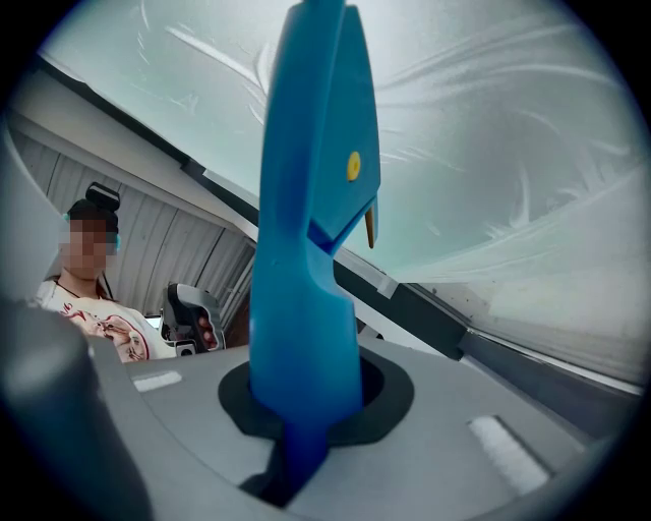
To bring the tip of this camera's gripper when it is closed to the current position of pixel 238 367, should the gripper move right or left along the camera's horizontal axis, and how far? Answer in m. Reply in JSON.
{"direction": "left", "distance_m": 0.034}

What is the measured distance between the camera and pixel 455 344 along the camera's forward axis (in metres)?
0.382

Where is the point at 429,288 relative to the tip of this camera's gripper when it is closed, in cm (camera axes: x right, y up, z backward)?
(35.2, -5.6, -32.4)

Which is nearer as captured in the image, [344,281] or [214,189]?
[344,281]

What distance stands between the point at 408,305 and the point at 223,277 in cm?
305.9

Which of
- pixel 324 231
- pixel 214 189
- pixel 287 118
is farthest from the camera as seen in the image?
pixel 214 189

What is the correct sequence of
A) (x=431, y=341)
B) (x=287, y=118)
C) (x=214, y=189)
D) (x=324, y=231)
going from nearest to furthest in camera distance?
(x=287, y=118), (x=324, y=231), (x=431, y=341), (x=214, y=189)

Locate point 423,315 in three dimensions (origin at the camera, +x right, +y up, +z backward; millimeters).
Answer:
(326, -197, -425)

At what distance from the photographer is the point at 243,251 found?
2748 mm

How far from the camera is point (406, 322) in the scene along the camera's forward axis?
44.1cm

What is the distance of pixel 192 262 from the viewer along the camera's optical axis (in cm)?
187.6

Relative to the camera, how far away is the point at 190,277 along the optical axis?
6.389 feet

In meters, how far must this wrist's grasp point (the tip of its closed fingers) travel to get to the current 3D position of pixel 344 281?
0.420

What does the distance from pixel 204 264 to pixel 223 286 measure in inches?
31.47

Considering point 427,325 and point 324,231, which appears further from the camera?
point 427,325

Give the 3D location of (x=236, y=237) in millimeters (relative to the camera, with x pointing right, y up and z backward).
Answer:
(-1461, 291, -2418)

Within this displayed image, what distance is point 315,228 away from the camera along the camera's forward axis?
6.8 centimetres

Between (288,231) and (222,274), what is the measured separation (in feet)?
10.212

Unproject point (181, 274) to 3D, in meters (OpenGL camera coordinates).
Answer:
(-2.052, -0.286, -1.774)

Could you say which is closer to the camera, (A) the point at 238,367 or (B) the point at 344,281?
(A) the point at 238,367

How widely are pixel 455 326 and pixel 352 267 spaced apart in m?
0.409

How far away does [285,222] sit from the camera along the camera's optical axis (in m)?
0.058

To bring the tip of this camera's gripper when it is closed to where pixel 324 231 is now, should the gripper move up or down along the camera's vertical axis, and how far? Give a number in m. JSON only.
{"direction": "up", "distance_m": 0.064}

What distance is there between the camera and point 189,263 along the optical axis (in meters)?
1.830

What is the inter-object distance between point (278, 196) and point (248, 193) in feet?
2.457

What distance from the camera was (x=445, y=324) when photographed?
1.316 ft

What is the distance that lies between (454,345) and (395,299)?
0.923ft
